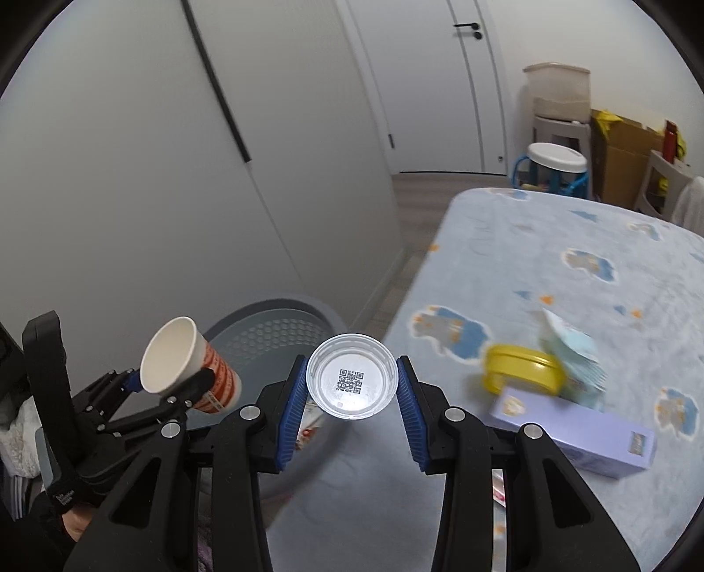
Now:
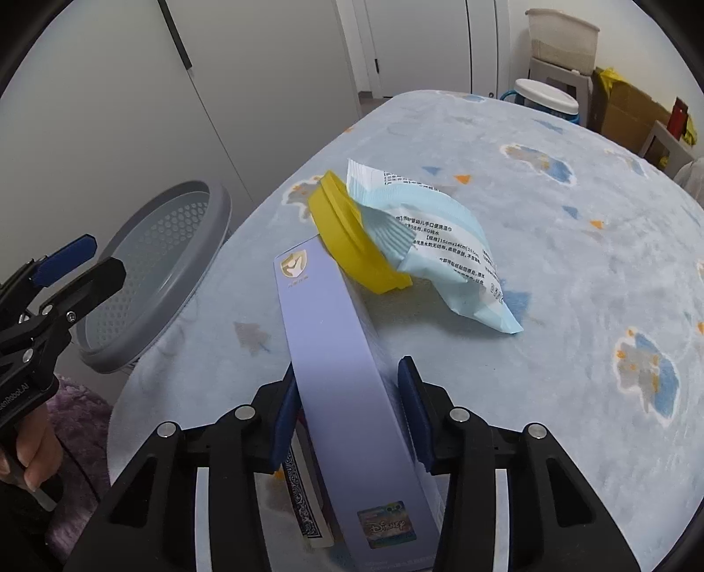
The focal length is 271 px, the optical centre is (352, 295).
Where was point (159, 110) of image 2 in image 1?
[221, 206]
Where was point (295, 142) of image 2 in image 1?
[345, 237]
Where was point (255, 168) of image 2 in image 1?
[313, 267]
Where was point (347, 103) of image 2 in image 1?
[383, 192]
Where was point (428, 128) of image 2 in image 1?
[502, 244]
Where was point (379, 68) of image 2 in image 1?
[394, 144]
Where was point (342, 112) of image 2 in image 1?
[380, 202]
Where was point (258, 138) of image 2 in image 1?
[314, 237]
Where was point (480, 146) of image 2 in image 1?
[547, 259]
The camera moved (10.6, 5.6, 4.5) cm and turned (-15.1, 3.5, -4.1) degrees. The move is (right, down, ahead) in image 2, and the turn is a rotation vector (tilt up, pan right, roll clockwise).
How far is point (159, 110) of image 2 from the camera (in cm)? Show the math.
Same point in image 1: (221, 206)
Lens distortion: too large to triangulate
Estimated depth ≈ 30.2 cm
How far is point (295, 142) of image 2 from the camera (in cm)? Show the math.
Same point in image 1: (345, 237)
Lens distortion: too large to triangulate
Estimated depth ≈ 62.3 cm
